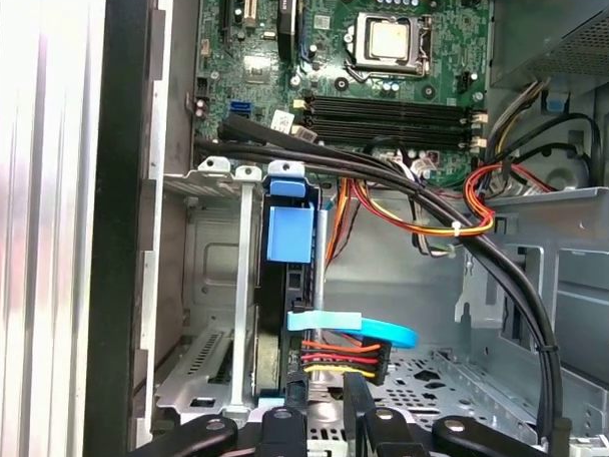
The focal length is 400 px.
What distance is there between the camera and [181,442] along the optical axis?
95mm

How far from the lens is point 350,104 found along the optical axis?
0.325 m

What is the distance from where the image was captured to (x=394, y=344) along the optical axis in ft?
0.656

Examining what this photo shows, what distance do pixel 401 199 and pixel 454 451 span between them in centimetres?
26.5

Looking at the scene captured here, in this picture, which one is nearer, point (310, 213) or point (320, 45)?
point (310, 213)

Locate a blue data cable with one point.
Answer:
[353, 326]

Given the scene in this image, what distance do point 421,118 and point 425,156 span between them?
33 mm

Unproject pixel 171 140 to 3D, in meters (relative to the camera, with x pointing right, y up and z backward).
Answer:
(-0.089, 0.059, -0.264)

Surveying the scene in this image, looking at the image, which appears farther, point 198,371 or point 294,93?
point 294,93

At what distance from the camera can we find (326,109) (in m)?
0.322

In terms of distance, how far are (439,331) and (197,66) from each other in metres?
0.308

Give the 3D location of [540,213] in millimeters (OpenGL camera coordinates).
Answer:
(156, 10, -261)

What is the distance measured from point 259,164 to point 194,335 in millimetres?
157

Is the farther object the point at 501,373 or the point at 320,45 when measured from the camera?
the point at 320,45

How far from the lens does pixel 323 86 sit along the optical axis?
1.087ft

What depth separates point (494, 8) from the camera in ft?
1.127

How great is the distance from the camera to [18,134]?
333 mm

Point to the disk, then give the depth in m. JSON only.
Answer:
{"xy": [289, 231], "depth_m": 0.190}

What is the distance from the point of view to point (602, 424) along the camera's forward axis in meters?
0.201
